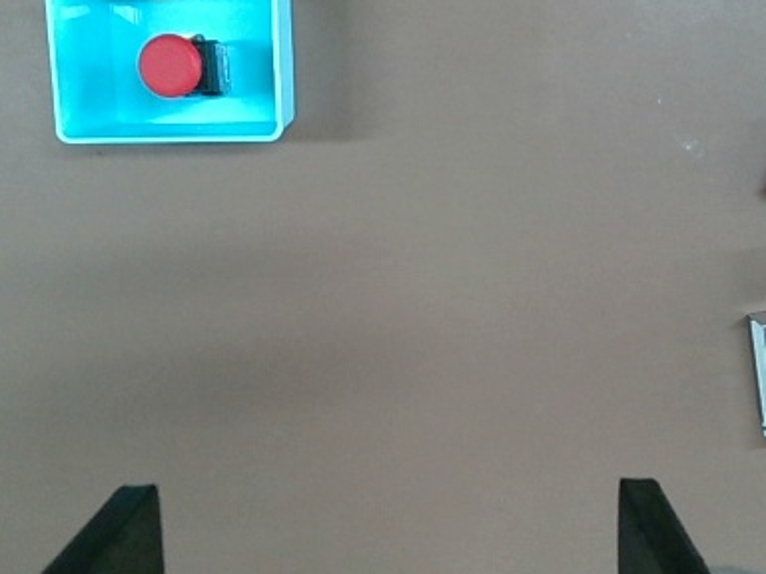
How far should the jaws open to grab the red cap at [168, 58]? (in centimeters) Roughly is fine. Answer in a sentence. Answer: To grasp the red cap at [168, 58], the gripper must open about 4 centimeters.
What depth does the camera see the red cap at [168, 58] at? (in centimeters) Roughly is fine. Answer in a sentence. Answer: The depth of the red cap at [168, 58] is 47 centimeters.
